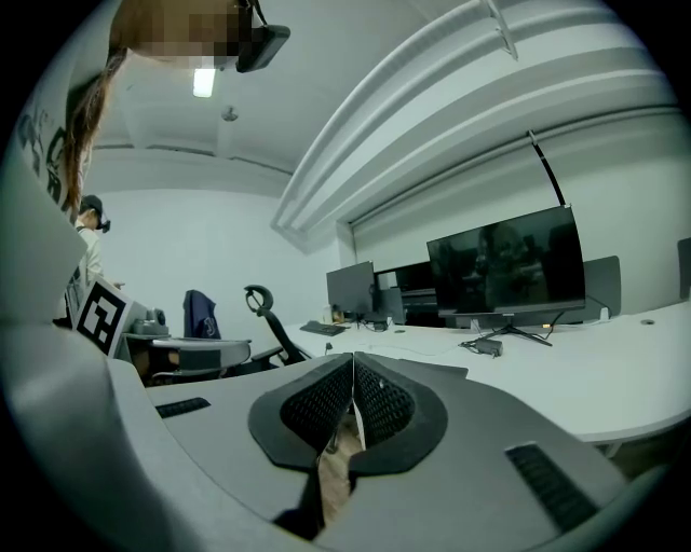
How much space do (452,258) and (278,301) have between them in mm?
1830

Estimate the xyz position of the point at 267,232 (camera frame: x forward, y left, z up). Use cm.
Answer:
(188.9, 109.4, 54.9)

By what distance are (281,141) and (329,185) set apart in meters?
1.365

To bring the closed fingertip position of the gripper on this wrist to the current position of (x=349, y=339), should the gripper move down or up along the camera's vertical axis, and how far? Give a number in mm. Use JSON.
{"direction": "down", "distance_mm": 319}

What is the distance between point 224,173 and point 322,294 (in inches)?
83.83

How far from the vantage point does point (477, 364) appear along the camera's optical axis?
39.5cm

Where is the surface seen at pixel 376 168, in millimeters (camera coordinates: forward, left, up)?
(1143, -184, 846)

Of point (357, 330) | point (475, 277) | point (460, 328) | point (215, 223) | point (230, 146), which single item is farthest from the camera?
point (230, 146)

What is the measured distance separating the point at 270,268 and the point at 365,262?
1.326 metres

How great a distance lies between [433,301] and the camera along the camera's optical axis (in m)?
1.152

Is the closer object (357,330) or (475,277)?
(475,277)

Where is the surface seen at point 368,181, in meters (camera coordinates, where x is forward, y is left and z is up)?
(1.283, -0.135, 0.811)

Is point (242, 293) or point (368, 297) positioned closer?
point (368, 297)

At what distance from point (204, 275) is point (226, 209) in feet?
2.752

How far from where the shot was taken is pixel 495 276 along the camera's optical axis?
499 mm

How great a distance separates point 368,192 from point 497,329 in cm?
126.6

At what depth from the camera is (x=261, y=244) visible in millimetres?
1828

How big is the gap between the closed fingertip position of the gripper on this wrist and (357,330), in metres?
1.013

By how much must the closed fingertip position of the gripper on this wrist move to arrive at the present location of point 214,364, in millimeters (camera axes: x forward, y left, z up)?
(9, 126, -33)

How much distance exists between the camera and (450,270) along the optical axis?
0.637 metres

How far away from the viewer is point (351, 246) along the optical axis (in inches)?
67.43

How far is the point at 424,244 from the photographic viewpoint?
1.132m

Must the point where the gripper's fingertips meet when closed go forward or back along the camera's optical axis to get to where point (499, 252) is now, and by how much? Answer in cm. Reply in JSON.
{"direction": "forward", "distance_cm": 37.3}

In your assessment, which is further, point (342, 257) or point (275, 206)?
point (275, 206)

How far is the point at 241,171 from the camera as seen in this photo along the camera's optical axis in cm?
176.9

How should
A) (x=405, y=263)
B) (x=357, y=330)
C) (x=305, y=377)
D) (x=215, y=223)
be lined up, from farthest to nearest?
(x=215, y=223) → (x=405, y=263) → (x=357, y=330) → (x=305, y=377)

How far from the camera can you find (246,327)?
1553mm
